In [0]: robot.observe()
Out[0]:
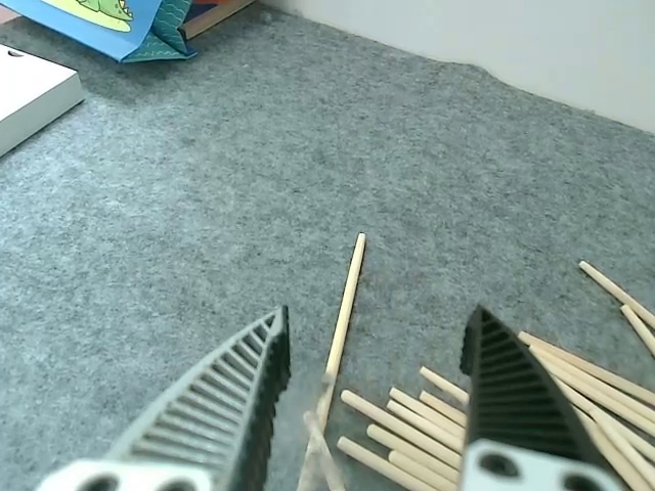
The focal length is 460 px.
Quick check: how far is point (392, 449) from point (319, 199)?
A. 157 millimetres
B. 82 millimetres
A.
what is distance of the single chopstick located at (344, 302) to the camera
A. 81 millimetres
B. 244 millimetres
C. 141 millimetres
B.
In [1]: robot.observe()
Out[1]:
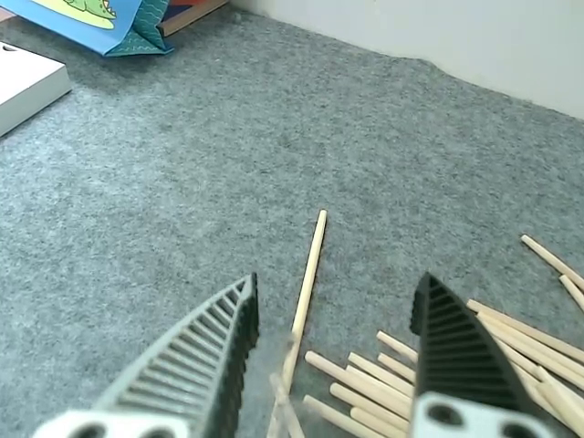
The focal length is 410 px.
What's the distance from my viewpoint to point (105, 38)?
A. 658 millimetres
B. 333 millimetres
B.
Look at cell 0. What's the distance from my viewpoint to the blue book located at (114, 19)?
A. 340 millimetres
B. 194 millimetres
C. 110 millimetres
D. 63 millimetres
A.
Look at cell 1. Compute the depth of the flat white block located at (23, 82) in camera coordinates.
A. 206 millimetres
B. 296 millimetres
B.
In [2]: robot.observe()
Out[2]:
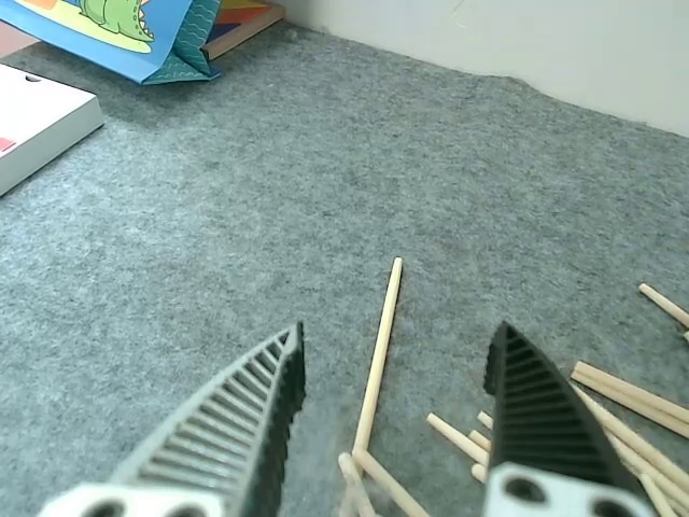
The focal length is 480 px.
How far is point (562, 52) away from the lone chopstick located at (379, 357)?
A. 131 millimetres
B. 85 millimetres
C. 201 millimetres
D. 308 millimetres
D.
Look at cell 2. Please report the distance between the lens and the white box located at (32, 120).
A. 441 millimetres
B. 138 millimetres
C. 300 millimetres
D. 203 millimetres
C.
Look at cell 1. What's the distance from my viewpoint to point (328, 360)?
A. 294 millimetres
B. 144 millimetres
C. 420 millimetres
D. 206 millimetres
D.
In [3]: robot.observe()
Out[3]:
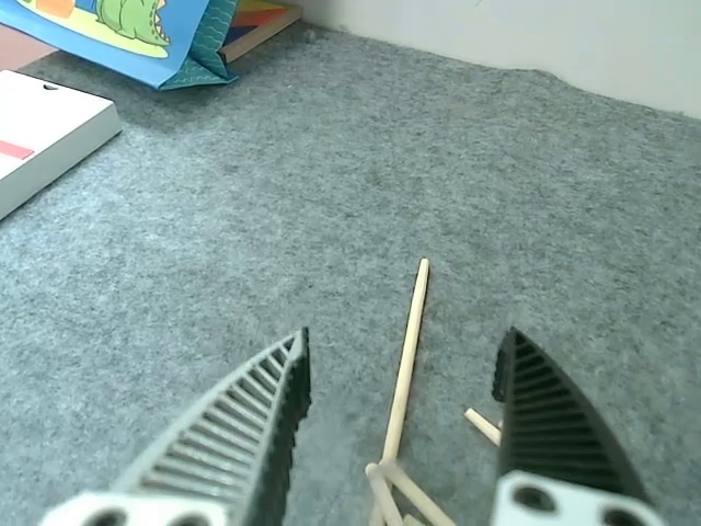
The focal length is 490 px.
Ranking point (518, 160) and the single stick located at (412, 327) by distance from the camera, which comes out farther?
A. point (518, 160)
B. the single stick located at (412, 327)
A.
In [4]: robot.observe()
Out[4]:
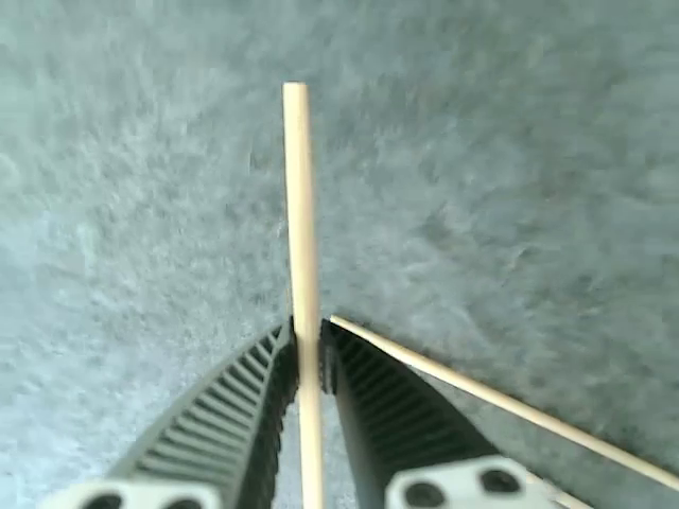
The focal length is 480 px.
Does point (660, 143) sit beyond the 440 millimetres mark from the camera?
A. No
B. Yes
A.
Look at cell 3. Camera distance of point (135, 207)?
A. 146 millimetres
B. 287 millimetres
B.
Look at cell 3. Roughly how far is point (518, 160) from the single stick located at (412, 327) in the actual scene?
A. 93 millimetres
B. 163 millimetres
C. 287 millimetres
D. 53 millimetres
B.
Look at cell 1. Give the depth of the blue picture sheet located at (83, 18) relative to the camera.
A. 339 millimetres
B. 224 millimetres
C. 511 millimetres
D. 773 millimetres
A.
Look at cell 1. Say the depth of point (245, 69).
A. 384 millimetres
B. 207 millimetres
A.
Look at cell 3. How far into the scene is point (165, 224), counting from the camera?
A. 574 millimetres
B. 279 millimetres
B.
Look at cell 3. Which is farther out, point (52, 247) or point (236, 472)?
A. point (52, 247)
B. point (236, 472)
A.
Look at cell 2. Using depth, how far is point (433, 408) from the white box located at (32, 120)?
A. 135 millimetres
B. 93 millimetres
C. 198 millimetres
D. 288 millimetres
D.
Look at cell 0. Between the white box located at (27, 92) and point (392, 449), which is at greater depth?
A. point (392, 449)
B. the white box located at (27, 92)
B.
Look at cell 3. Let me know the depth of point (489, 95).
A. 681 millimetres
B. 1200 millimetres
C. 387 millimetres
C.
